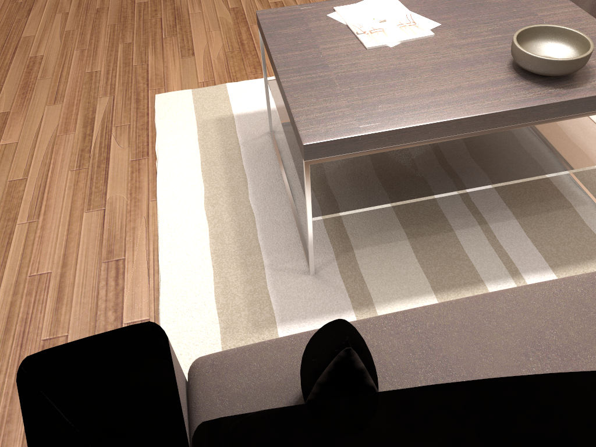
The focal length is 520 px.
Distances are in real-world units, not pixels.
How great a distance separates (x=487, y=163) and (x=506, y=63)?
1.04 feet

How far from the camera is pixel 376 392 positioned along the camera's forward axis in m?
0.87

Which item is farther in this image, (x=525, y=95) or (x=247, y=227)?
(x=247, y=227)

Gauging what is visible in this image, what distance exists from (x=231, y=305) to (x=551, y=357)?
103 cm

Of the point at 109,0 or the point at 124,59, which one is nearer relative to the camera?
the point at 124,59

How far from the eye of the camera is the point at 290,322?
1.63m

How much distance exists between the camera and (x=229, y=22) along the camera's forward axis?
3.16 m

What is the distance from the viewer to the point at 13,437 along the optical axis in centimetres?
142

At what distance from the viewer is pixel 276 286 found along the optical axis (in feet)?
5.67

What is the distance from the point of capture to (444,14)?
184 cm

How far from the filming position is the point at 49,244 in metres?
1.93

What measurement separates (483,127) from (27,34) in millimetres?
2953

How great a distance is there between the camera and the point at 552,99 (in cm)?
144

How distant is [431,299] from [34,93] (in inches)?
89.8

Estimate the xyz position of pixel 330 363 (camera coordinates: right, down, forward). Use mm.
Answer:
(58, 249, 919)

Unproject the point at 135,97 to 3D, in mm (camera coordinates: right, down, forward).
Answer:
(-824, -639, 2616)

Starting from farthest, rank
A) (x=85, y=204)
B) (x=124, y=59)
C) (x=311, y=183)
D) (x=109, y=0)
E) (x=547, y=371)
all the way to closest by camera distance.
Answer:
1. (x=109, y=0)
2. (x=124, y=59)
3. (x=85, y=204)
4. (x=311, y=183)
5. (x=547, y=371)

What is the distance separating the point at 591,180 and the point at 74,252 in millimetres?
1981

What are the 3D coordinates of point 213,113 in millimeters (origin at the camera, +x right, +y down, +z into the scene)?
(-402, -527, 2466)

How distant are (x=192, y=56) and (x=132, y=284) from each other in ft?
5.22

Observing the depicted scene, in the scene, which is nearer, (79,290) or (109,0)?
(79,290)

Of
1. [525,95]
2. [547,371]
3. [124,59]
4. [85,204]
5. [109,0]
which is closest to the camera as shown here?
[547,371]

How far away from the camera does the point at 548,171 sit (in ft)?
5.45
